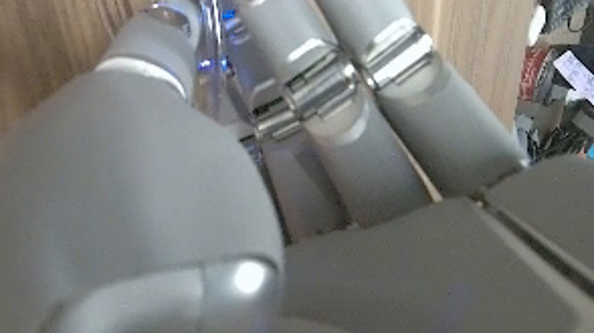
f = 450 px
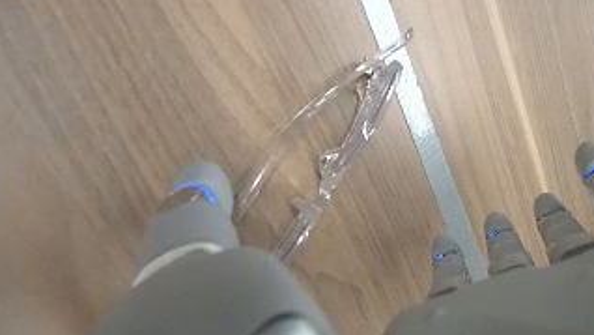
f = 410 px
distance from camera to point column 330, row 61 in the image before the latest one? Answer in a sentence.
As far as I can tell, point column 330, row 61 in the image before the latest one is 4.1 in from the camera.
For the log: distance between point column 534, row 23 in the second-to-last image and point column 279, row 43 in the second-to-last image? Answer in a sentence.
Point column 534, row 23 in the second-to-last image and point column 279, row 43 in the second-to-last image are 32.8 in apart.
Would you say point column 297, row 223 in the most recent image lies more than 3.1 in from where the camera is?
Yes.
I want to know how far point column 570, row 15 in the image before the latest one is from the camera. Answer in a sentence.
The estimated depth of point column 570, row 15 in the image before the latest one from the camera is 36.9 in.
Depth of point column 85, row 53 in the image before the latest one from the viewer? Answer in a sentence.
From where the picture was taken, point column 85, row 53 in the image before the latest one is about 5.3 in away.
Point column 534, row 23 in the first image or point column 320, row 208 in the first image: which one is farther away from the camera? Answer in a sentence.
Checking point column 534, row 23 in the first image against point column 320, row 208 in the first image, the farther from the camera turns out to be point column 534, row 23 in the first image.
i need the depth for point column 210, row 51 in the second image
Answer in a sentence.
The range from the camera to point column 210, row 51 in the second image is 7.1 in.
